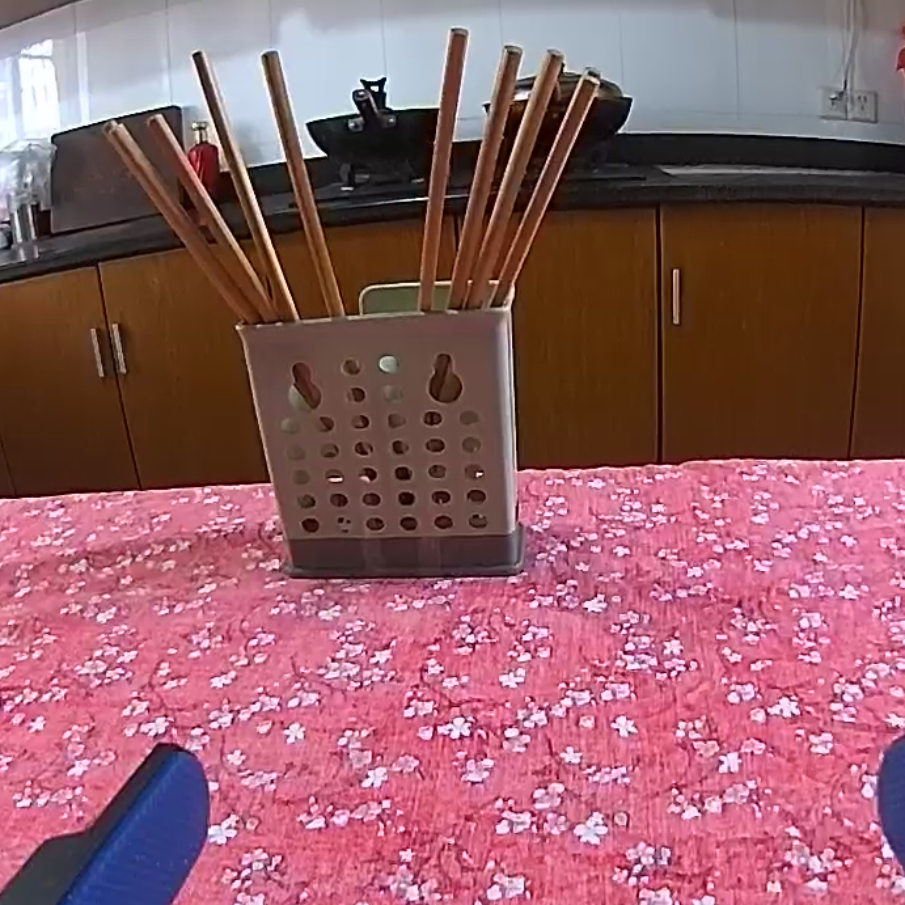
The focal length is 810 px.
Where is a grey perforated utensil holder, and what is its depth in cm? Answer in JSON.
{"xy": [389, 422], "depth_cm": 39.1}
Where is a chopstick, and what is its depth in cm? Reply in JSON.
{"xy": [549, 173], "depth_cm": 32.6}
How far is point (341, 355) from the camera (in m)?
0.371
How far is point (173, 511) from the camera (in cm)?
50.9
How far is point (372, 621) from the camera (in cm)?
38.4
